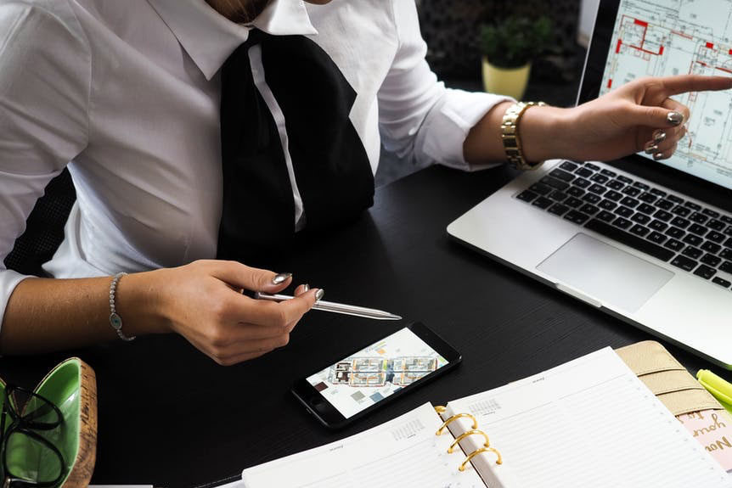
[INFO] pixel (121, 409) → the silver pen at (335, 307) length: 20cm
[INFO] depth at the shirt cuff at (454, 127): 119cm
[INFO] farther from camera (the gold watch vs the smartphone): the gold watch
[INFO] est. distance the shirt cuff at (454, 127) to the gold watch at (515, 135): 7cm
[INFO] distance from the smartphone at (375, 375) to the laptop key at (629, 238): 30cm
